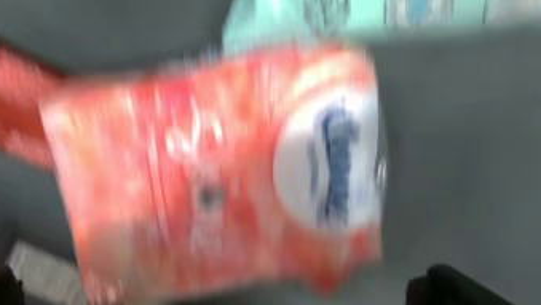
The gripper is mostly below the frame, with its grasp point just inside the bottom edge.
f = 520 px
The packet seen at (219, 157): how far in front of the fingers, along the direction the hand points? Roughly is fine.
0.03 metres

